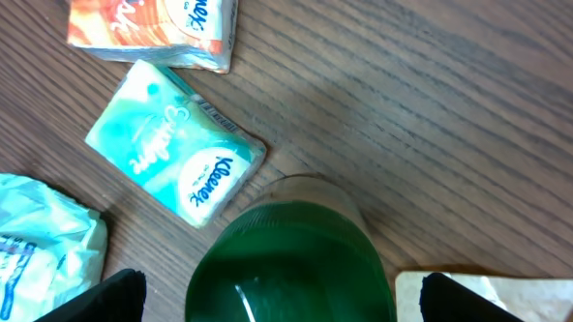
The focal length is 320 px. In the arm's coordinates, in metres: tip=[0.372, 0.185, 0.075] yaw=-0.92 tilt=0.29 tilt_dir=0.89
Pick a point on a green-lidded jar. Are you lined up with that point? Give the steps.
Green-lidded jar: pixel (288, 290)
Spot straight below the gripper: (288, 287)
Error right in the image ≈ 0.001 m
Error up in the image ≈ 0.006 m
Image right, in the arm's axes = (cos(yaw), sin(yaw)) = (cos(-0.92), sin(-0.92)) = (0.606, -0.796)
Image up, in the arm's axes = (-sin(yaw), cos(yaw)) = (0.796, 0.606)
Move = error right · image right + error up · image up = 0.001 · (0.606, -0.796) + 0.006 · (0.796, 0.606) = (0.005, 0.003) m
Target = tip + move = (0.372, 0.185) + (0.005, 0.003) = (0.377, 0.188) m
Distance to move = √(0.005² + 0.003²) = 0.006 m
Lined up (within 0.02 m)? 0.006 < 0.02, so yes
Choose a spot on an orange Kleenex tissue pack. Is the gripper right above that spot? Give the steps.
Orange Kleenex tissue pack: pixel (172, 33)
Spot straight below the gripper: (288, 287)
Error right in the image ≈ -0.056 m
Error up in the image ≈ 0.089 m
Image right, in the arm's axes = (cos(yaw), sin(yaw)) = (cos(-0.92), sin(-0.92)) = (0.606, -0.796)
Image up, in the arm's axes = (-sin(yaw), cos(yaw)) = (0.796, 0.606)
Move = error right · image right + error up · image up = -0.056 · (0.606, -0.796) + 0.089 · (0.796, 0.606) = (0.037, 0.099) m
Target = tip + move = (0.372, 0.185) + (0.037, 0.099) = (0.409, 0.284) m
Distance to move = √(0.037² + 0.099²) = 0.106 m
Lined up (within 0.02 m)? 0.106 ≥ 0.02, so no
